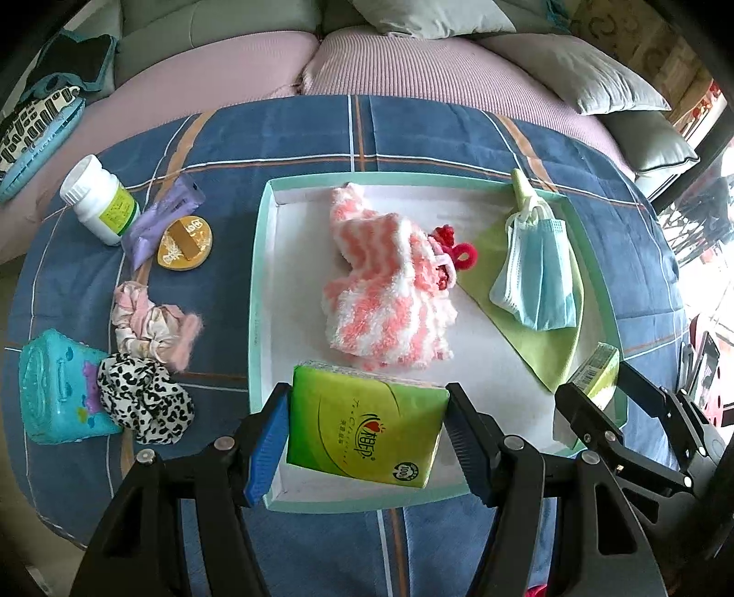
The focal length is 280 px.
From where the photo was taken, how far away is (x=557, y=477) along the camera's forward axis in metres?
0.060

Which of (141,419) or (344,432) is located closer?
(344,432)

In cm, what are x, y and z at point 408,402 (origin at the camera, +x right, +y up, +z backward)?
(1.7, -3.3, -10.3)

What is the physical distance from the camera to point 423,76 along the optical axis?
334 mm

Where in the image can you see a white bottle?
(101,202)

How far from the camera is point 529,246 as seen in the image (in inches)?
7.56

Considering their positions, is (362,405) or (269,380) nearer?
(362,405)

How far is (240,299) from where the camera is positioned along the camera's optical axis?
0.644 ft

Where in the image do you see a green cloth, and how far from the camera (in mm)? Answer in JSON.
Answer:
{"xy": [541, 354], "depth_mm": 193}

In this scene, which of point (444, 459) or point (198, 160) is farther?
point (198, 160)

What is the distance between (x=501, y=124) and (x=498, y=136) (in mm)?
45

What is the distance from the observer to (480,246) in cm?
21.9

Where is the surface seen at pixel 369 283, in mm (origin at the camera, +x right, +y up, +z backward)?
(2, 17, -149)

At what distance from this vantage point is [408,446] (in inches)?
4.05

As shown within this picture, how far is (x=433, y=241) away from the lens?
18.5 centimetres

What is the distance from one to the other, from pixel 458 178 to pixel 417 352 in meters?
0.156

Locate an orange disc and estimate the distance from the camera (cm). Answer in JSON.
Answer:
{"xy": [186, 244], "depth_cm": 19.0}

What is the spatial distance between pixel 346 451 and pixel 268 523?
0.372ft

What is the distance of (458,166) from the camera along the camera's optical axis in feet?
0.825

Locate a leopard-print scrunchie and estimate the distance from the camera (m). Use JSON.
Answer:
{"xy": [147, 400], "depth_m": 0.138}

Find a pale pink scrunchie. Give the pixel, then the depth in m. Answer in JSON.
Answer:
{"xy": [152, 322], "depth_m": 0.167}

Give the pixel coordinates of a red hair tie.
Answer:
(458, 248)

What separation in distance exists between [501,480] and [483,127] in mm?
388
